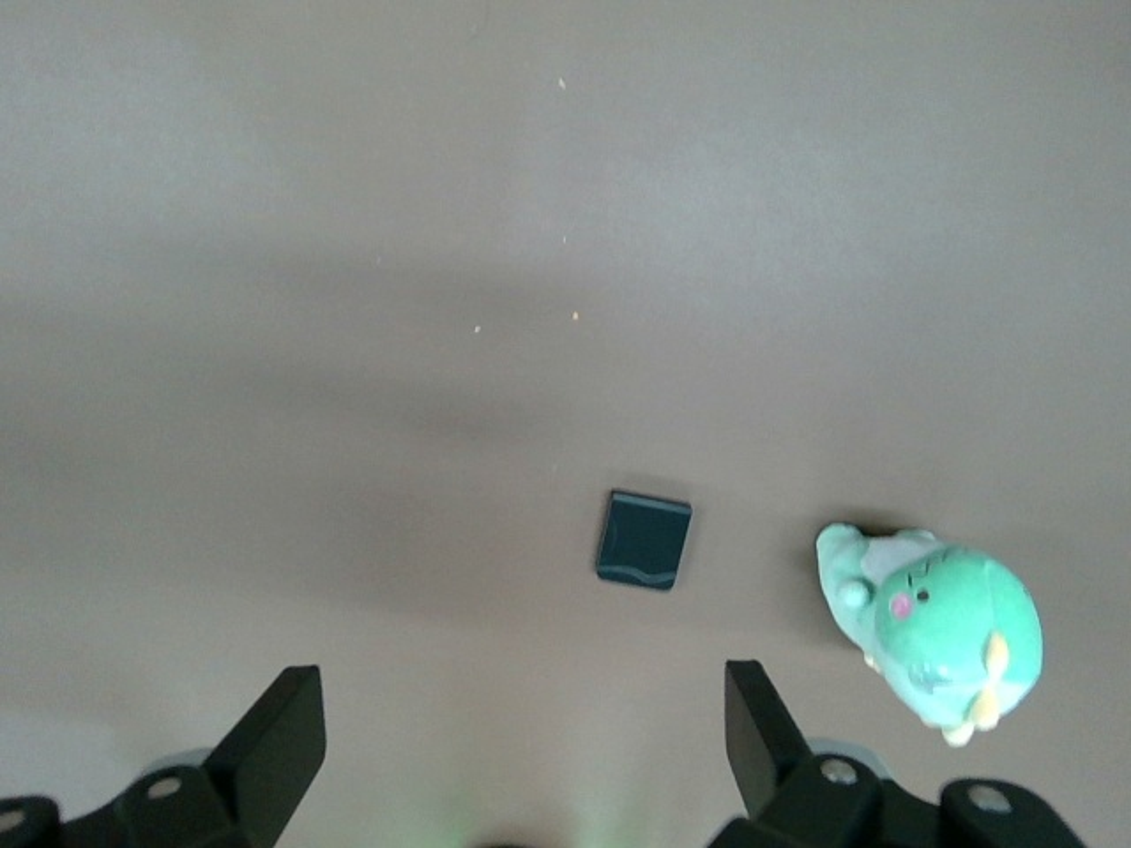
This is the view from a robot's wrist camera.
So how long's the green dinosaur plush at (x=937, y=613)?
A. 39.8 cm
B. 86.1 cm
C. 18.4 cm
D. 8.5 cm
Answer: C
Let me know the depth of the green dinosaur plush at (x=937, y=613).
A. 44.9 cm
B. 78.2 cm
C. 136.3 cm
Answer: A
